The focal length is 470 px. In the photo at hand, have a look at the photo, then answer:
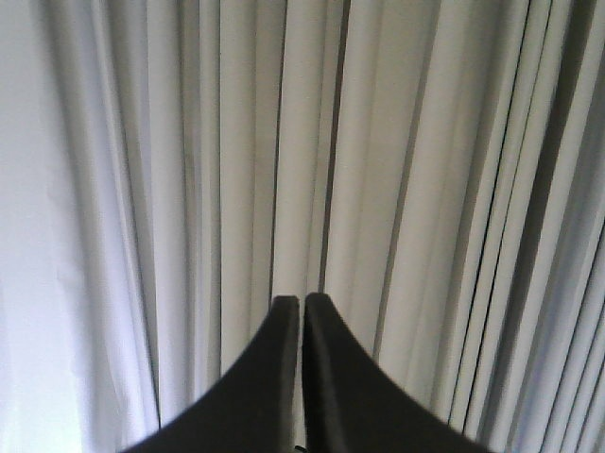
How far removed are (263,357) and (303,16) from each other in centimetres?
78.8

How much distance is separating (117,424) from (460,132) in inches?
36.49

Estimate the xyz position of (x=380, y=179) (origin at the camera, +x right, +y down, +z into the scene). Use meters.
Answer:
(0.148, -0.061, 0.915)

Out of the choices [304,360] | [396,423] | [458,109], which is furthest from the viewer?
[458,109]

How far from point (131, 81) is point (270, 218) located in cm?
36.3

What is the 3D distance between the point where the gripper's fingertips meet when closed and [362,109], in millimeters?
763

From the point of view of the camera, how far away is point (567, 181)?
85.6 centimetres

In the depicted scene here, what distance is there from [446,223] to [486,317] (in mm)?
207

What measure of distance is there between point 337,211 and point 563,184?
1.347 ft

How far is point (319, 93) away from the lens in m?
0.850

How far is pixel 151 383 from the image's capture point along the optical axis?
1026 millimetres

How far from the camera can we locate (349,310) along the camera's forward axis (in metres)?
0.987

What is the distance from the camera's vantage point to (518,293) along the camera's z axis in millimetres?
942

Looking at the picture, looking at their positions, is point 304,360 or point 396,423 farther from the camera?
point 304,360

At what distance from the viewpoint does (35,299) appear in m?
0.856

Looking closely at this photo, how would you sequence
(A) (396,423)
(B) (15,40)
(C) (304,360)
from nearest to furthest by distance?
(A) (396,423) < (C) (304,360) < (B) (15,40)

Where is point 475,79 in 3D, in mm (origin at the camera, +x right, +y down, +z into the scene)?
(305, -234, 841)

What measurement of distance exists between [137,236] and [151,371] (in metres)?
0.310

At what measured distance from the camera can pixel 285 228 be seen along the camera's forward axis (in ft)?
2.989

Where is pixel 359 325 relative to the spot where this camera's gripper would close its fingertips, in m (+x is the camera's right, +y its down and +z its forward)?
(0.120, 0.219, 0.901)

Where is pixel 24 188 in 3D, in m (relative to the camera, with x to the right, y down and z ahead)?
(-0.481, -0.039, 0.810)

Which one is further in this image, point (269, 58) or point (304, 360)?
point (269, 58)

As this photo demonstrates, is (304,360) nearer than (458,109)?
Yes

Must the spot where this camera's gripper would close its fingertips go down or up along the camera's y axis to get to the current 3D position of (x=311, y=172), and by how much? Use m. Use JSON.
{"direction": "up", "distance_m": 0.104}

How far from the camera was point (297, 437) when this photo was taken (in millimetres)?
1113

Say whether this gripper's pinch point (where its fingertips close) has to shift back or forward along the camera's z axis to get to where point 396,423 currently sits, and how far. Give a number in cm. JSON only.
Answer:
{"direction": "back", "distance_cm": 5.5}

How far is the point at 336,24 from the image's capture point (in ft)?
2.765
